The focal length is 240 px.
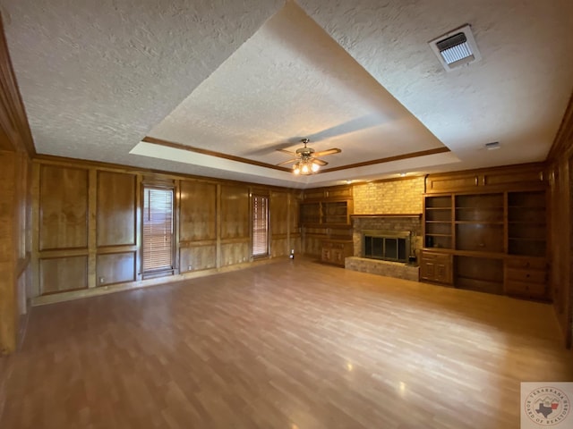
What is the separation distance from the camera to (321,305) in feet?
13.7

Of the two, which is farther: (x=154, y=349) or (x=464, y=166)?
(x=464, y=166)

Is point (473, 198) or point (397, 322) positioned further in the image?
point (473, 198)

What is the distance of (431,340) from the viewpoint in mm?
3000

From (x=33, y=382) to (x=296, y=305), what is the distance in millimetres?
3181

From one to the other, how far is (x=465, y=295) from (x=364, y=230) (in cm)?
302

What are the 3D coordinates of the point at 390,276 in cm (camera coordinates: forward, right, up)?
(622, 269, -160)

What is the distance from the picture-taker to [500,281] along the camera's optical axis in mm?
5109

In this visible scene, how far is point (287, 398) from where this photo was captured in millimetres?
2029

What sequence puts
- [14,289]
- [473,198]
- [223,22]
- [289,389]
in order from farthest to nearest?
[473,198]
[14,289]
[289,389]
[223,22]

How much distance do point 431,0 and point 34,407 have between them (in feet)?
12.5

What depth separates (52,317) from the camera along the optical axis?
3.67 meters

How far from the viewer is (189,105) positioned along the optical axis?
2.91 m

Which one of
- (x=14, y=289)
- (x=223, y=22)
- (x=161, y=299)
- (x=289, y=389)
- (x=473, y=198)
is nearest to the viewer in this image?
(x=223, y=22)

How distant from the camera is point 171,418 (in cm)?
183

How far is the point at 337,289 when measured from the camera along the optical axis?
514cm

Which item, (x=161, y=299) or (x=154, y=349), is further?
(x=161, y=299)

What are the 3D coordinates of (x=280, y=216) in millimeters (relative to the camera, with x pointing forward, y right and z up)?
(8547, -206, -79)

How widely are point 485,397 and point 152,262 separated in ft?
19.3

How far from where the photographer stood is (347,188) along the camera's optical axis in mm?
7727

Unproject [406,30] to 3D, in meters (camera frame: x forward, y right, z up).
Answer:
(1.30, 0.65, 0.99)

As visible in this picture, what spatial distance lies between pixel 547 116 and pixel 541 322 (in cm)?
300

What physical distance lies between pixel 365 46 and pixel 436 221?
216 inches
